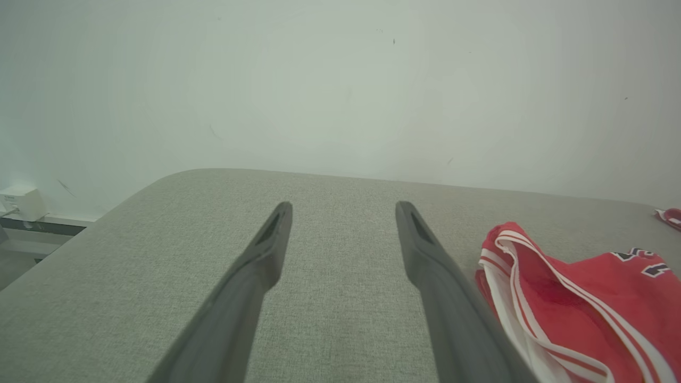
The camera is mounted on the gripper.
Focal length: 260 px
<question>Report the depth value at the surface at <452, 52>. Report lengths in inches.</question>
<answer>I'd say 21.1 in.</answer>
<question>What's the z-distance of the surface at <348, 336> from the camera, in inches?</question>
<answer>It's 8.1 in away.</answer>
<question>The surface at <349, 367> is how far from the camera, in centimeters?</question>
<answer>Somewhere near 18.7 cm.</answer>
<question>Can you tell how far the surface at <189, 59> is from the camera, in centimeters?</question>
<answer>The depth is 54.8 cm.</answer>
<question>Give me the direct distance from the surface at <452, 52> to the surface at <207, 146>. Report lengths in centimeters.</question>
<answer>The distance is about 60.2 cm.</answer>
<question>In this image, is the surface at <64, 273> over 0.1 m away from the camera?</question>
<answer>yes</answer>
